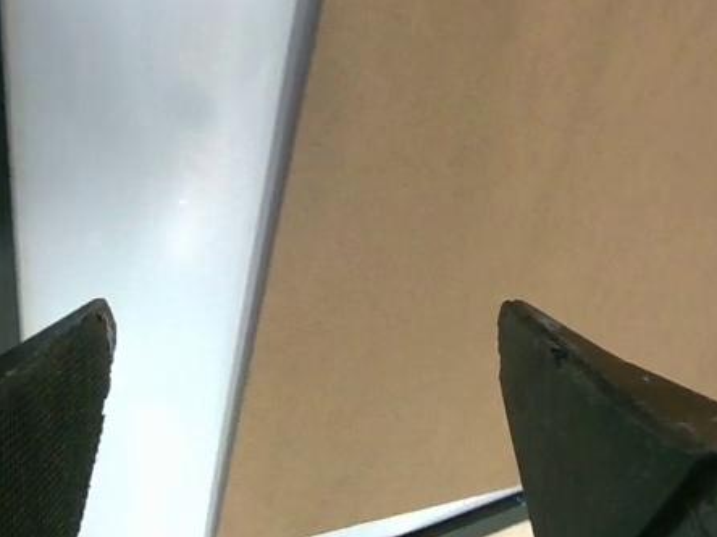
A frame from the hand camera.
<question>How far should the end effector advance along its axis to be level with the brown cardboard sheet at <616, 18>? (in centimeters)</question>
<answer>Estimated 13.9 centimeters.</answer>
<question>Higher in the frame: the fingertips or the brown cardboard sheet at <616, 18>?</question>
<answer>The brown cardboard sheet at <616, 18> is higher in the frame.</answer>
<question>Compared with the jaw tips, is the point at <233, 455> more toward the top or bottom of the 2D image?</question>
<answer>The point at <233, 455> is closer to the bottom edge than the jaw tips.</answer>
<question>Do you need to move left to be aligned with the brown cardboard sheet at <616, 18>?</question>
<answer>nope</answer>
